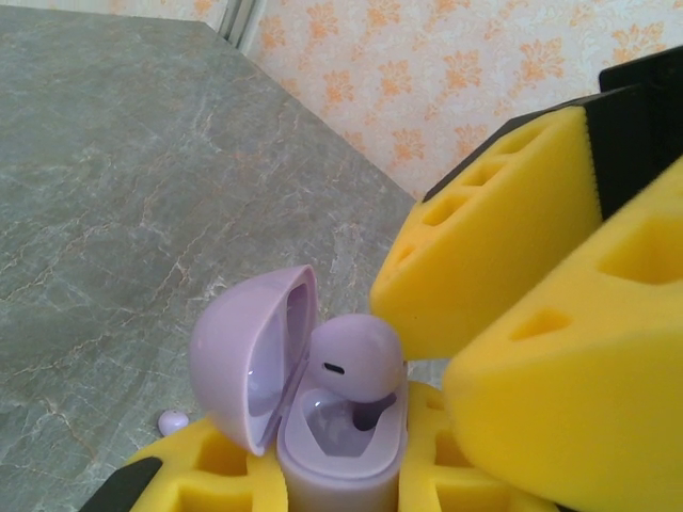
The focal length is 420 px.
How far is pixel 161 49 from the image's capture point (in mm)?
515

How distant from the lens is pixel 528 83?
0.522 metres

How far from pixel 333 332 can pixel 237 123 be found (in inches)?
18.16

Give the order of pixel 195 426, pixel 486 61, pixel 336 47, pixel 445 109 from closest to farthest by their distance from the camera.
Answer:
1. pixel 195 426
2. pixel 486 61
3. pixel 445 109
4. pixel 336 47

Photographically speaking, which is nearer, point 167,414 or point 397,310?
point 397,310

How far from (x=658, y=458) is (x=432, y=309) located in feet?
0.154

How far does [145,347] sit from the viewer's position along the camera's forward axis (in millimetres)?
259

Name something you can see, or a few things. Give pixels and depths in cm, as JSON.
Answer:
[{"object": "seated lilac comma-shaped earbud", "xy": [358, 357], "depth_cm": 7.1}]

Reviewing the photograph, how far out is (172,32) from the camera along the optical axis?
1.840 feet

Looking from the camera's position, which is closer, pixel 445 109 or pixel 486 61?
pixel 486 61

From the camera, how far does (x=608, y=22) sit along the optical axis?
0.464 metres

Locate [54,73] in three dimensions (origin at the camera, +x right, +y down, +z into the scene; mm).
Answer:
(-261, -171, 386)

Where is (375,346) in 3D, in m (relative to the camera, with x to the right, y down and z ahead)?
(0.007, 0.015, 0.072)

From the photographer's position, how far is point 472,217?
8.5 centimetres

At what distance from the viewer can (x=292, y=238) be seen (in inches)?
15.72

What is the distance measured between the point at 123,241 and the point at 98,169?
78mm

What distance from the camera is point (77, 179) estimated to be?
0.317 m

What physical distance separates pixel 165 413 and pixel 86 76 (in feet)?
1.150
